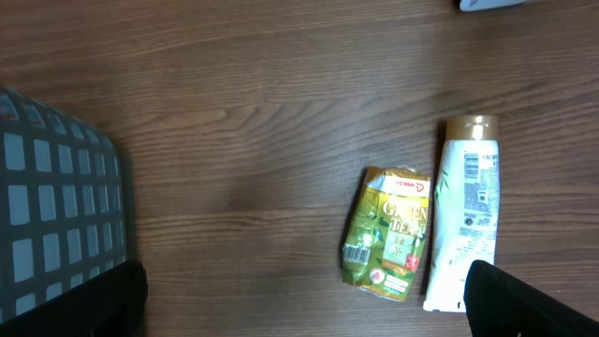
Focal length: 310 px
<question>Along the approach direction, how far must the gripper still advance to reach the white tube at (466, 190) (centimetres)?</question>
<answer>Estimated 19.5 centimetres.</answer>
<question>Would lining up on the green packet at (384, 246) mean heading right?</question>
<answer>yes</answer>
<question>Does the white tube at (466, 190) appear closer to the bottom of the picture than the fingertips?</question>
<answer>No.</answer>
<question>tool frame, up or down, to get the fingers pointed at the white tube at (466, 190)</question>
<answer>In the end effector's frame, the vertical direction toward the white tube at (466, 190) is down.</answer>
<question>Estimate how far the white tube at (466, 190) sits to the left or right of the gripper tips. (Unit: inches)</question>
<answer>Approximately 6.6 inches to the right.</answer>
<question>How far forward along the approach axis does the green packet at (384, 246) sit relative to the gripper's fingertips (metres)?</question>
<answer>0.174 metres or so.</answer>
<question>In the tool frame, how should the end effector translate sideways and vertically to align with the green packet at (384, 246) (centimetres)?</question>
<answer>It's 8.5 centimetres to the right and 13.5 centimetres down.</answer>
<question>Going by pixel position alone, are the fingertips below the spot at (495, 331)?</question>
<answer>No.</answer>
